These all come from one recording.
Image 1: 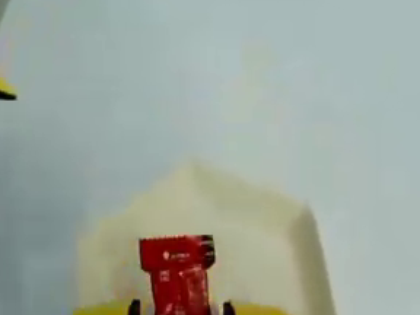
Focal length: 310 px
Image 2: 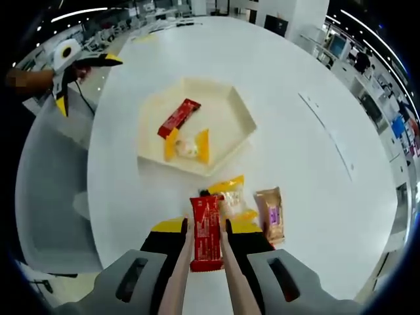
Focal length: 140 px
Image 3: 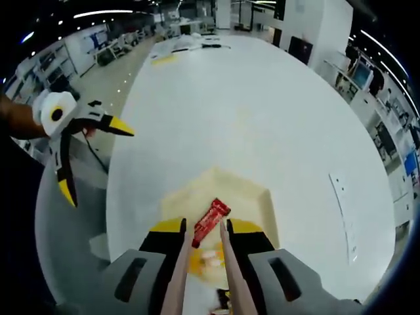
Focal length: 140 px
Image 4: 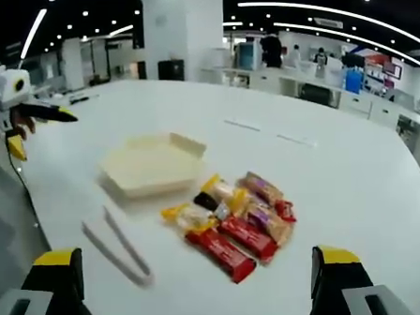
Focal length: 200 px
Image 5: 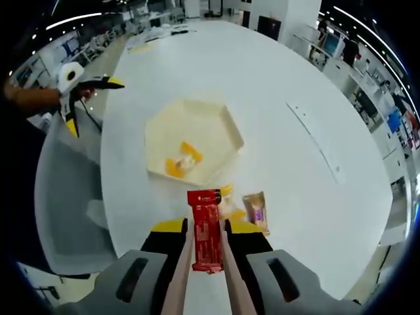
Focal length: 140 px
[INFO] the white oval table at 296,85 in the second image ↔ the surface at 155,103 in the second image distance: 16.4 inches
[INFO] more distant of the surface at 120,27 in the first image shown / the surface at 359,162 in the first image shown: The surface at 120,27 in the first image shown
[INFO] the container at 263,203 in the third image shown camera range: 9.4 inches
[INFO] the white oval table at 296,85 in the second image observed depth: 13.2 inches
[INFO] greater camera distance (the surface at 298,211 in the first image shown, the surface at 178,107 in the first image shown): The surface at 178,107 in the first image shown
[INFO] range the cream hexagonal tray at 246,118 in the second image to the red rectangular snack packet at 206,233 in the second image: 7.7 inches
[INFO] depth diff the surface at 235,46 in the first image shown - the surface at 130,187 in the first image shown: 4.3 inches
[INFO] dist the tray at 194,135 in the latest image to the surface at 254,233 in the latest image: 10.4 inches
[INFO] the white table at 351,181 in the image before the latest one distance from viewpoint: 14.2 inches
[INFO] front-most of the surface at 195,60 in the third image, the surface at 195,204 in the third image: The surface at 195,204 in the third image
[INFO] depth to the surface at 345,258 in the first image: 10.3 inches
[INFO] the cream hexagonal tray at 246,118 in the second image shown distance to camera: 9.2 inches
